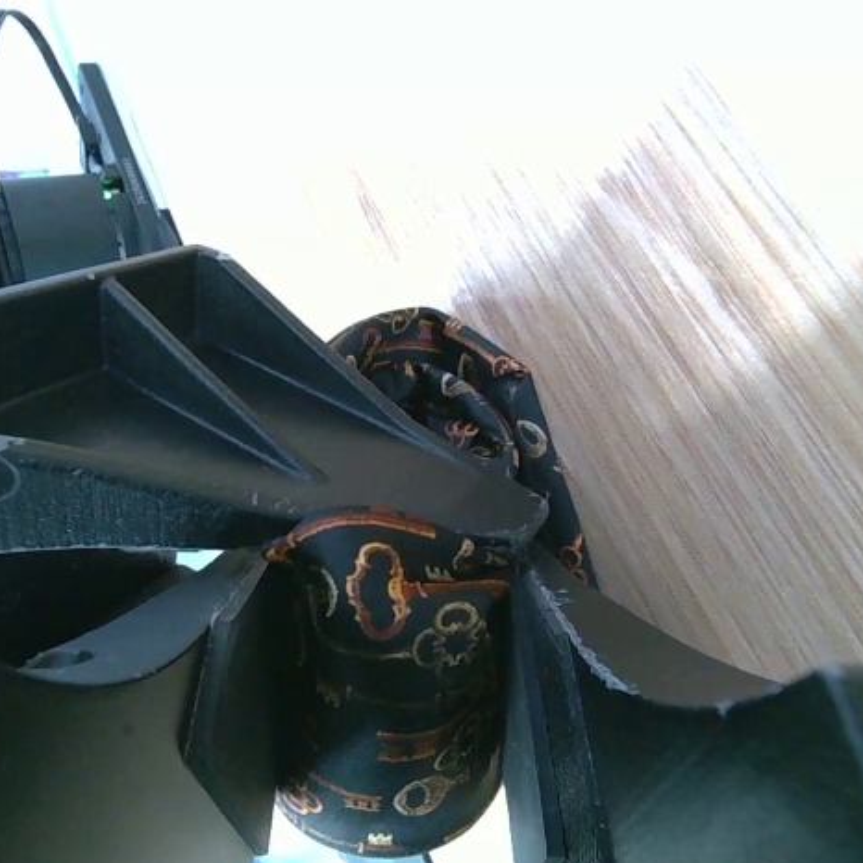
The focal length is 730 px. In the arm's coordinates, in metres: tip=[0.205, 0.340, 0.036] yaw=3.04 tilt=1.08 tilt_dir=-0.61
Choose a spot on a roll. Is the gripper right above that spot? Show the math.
Roll: pixel (406, 639)
Spot straight below the gripper: (502, 498)
Gap right in the picture ≈ 0.043 m (measured parallel to the ground, though from here the point appears left of the landing spot)
Gap up in the picture ≈ 0.012 m (measured parallel to the ground, though from here the point appears below the landing spot)
Picture right, in the arm's axes = (cos(yaw), sin(yaw)) = (cos(3.04), sin(3.04)) = (-0.995, 0.101)
Picture up, in the arm's axes = (-sin(yaw), cos(yaw)) = (-0.101, -0.995)
Move = gap right × picture right + gap up × picture up = 0.043 × (-0.995, 0.101) + 0.012 × (-0.101, -0.995) = (-0.044, -0.008) m
New position = tip + move = (0.205, 0.340) + (-0.044, -0.008) = (0.161, 0.332) m
Distance to move = √((-0.044)² + (-0.008)²) = 0.045 m
Lined up (within 0.02 m)? 0.045 ≥ 0.02, so no
